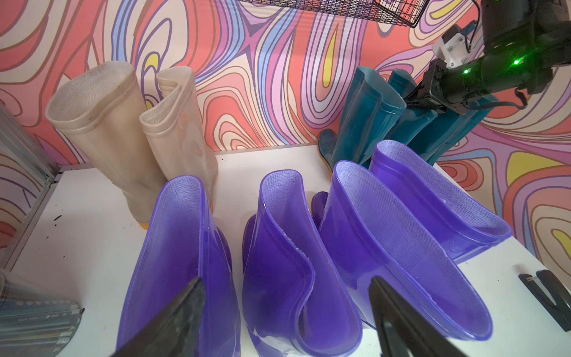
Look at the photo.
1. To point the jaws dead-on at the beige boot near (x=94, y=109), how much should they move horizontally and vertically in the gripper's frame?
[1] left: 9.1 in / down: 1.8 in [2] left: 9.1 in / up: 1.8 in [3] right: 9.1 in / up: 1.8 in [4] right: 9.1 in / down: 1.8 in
2
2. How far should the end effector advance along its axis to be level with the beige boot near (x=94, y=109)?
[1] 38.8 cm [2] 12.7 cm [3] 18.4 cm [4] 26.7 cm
3
